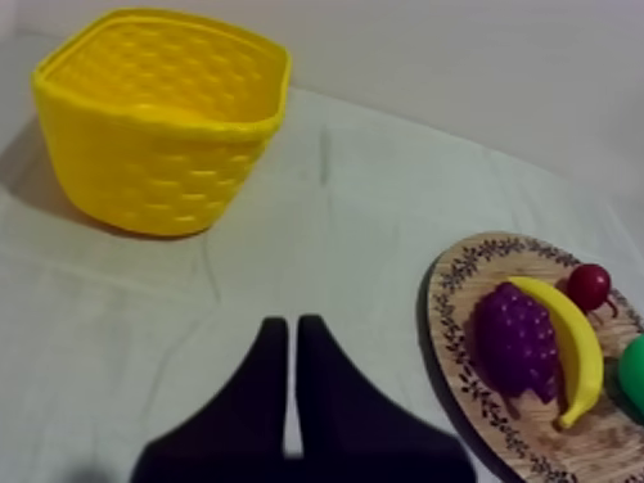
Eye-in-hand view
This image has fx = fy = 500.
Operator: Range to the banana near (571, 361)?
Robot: About 39.2 centimeters
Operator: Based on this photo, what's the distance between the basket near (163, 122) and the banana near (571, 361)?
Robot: About 38.1 centimeters
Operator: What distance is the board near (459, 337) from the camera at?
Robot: About 39.1 centimeters
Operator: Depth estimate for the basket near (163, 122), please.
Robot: About 29.7 centimeters
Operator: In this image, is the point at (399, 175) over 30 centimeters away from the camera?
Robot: Yes
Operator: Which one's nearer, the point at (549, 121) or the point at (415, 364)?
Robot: The point at (415, 364)
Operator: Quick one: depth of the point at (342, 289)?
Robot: About 40.9 centimeters
